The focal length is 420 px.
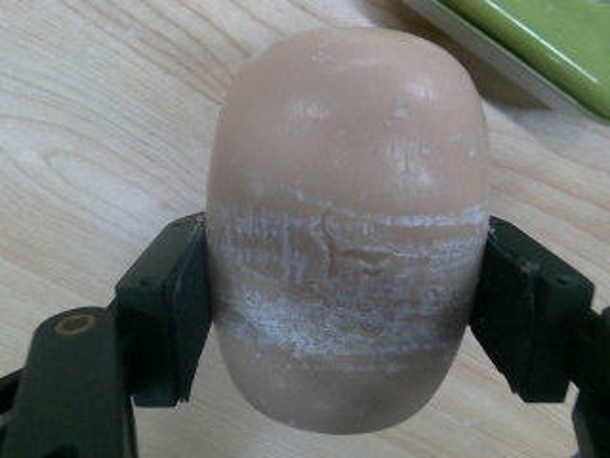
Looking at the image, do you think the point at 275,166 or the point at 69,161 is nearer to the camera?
the point at 275,166

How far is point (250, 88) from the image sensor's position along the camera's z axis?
7.2cm

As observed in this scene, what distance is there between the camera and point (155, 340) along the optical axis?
0.224 feet

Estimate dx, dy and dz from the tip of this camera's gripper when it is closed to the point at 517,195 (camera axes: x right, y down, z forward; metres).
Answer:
(0.063, -0.018, 0.029)

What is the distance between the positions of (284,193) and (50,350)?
42 millimetres

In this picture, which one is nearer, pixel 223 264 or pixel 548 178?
pixel 223 264

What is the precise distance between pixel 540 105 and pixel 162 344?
129 mm

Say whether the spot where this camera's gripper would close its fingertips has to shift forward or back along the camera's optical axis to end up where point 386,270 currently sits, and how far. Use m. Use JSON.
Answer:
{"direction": "back", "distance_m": 0.041}

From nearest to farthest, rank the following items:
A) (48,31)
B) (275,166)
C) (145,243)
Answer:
(275,166) → (48,31) → (145,243)

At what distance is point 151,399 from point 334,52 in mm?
67

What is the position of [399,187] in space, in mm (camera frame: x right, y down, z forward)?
(15, -7, 67)

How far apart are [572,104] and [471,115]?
0.152 ft

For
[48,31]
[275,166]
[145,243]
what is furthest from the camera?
[145,243]

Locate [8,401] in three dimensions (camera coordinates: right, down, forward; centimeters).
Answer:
(-4.4, 2.6, 6.2)

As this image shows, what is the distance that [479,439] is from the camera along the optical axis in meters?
0.185

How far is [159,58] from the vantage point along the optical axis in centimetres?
12.6

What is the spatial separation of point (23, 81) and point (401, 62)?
0.122 meters

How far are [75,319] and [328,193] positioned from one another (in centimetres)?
4.6

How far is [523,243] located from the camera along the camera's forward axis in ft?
0.268

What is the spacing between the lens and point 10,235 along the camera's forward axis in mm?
152

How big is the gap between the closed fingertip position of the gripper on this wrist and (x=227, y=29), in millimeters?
75

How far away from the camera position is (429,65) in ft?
0.228

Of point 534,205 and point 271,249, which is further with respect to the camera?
point 534,205

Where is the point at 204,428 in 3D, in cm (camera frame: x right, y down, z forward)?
(-4.5, 9.1, 18.9)

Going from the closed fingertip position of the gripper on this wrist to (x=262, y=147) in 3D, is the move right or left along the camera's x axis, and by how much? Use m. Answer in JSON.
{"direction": "left", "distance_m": 0.018}

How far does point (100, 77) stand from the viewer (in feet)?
0.423

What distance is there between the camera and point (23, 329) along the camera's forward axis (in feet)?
0.553
